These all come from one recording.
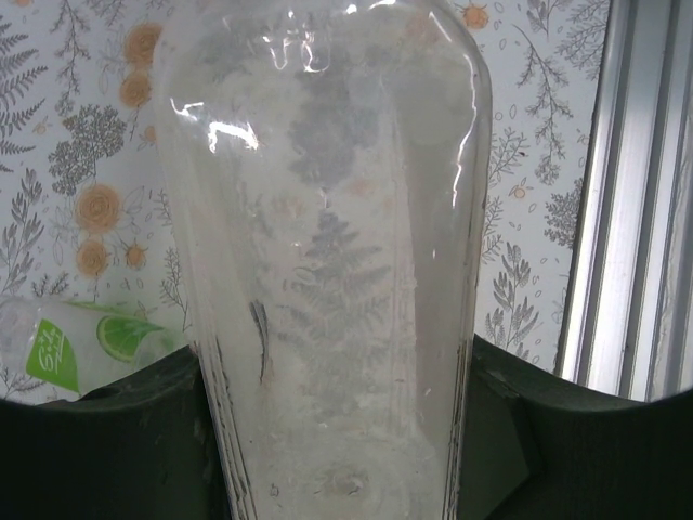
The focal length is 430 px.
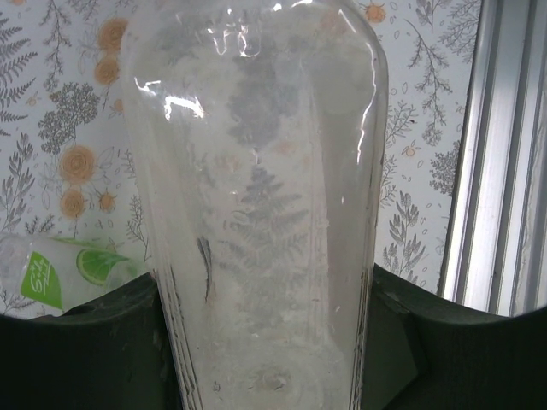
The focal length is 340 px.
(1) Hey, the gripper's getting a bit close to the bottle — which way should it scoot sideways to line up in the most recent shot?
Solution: Left.
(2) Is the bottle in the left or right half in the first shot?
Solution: Left.
